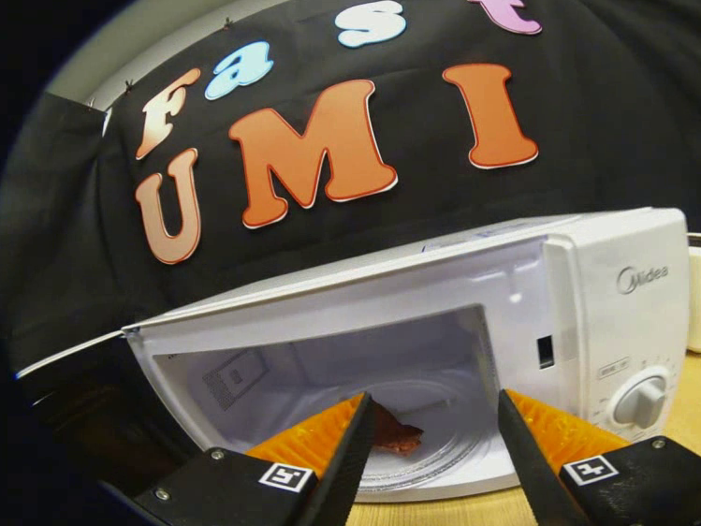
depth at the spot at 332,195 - 57 centimetres
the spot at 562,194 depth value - 47 centimetres
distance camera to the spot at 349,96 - 53 centimetres
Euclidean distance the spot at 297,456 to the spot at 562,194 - 63 centimetres
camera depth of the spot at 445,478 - 18 centimetres
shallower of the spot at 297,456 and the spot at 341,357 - The spot at 297,456
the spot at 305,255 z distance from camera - 61 centimetres
